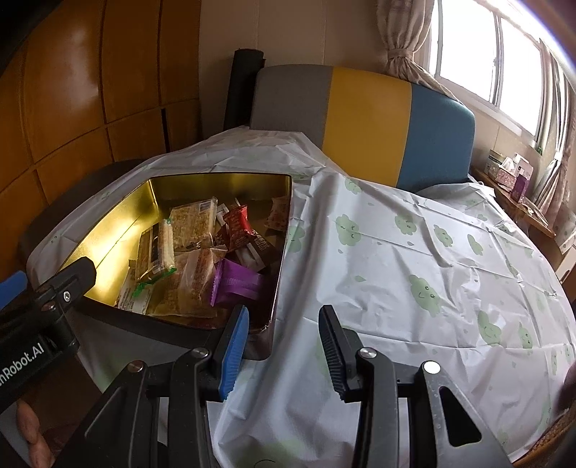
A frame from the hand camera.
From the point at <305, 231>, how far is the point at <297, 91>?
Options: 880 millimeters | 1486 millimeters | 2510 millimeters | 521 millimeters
880 millimeters
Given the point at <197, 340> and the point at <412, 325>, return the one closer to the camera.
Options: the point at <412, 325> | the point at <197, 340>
the point at <197, 340>
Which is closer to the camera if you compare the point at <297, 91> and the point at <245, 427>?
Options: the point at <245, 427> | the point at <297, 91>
the point at <245, 427>
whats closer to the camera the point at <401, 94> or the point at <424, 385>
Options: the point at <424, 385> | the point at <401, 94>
the point at <424, 385>
